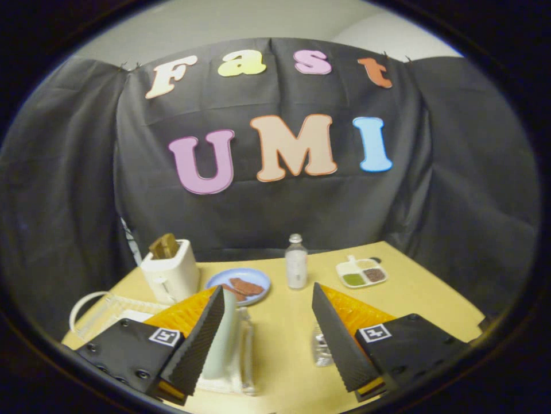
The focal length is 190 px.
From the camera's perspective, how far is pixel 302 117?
756mm

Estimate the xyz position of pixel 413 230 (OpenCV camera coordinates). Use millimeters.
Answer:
(763, 140, 825)

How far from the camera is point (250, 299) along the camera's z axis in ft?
1.470

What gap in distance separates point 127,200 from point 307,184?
93.2cm

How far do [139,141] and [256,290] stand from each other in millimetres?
935

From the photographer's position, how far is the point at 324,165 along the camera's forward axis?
81.6 cm

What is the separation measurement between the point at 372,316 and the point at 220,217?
2.714ft

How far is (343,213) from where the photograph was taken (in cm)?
87.0

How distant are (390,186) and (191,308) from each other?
977 millimetres

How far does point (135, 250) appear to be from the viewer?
0.829 meters

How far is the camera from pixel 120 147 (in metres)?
0.689

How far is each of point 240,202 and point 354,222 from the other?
0.563 m

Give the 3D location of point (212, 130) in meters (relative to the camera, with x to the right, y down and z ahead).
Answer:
(-0.272, -0.389, 0.730)

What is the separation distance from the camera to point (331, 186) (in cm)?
84.6

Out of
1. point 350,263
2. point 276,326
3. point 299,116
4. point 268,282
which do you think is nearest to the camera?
point 276,326

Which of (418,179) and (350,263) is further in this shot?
(418,179)

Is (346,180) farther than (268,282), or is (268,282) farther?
(346,180)

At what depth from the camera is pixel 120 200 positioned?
0.756 m

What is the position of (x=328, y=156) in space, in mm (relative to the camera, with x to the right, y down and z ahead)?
(242, -267, 807)

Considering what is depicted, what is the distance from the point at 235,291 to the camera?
20.04 inches

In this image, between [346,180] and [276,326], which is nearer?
[276,326]

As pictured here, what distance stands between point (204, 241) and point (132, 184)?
51.6 centimetres

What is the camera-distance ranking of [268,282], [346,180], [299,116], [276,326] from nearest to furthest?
1. [276,326]
2. [268,282]
3. [299,116]
4. [346,180]
